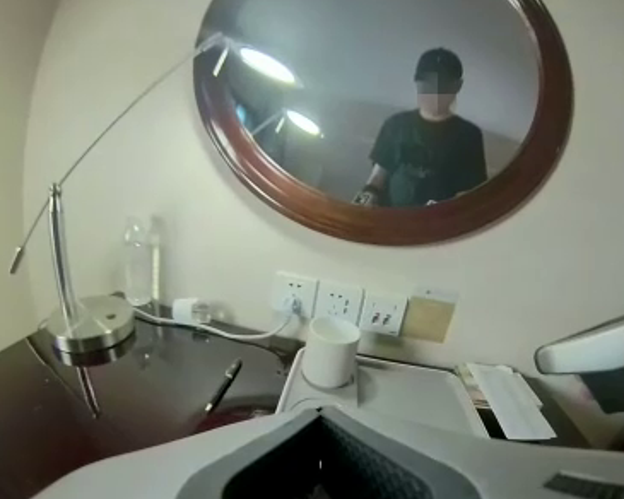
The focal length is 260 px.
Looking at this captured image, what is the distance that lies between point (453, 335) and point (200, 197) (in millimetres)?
637

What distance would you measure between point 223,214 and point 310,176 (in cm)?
20.4

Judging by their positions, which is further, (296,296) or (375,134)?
(296,296)

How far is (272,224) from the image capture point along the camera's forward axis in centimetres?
53.2

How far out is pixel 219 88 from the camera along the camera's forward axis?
1.595 ft

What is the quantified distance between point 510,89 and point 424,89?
0.187 m

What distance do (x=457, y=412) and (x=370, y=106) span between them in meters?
0.572

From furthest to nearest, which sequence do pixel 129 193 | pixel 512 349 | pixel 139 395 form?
pixel 129 193 → pixel 512 349 → pixel 139 395

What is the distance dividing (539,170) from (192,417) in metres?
0.749

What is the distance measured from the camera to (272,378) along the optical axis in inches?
16.17

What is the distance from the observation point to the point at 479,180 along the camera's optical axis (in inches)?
17.40

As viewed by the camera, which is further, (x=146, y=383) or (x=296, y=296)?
(x=296, y=296)

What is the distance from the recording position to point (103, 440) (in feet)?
0.723

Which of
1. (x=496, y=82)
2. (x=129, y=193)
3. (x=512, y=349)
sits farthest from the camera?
(x=129, y=193)

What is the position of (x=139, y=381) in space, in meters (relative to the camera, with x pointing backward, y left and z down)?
(-0.334, 0.276, 0.202)

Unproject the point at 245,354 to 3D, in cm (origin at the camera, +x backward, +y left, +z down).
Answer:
(-46.4, 13.0, 20.1)

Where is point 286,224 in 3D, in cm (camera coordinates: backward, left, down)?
(-52.8, 5.2, -5.1)

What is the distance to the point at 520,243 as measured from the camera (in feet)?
1.494

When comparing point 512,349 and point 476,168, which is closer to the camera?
point 476,168

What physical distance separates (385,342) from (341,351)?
0.711ft

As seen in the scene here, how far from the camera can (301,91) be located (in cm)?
47.1

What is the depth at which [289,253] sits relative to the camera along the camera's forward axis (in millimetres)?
535

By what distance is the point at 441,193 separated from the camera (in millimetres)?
457
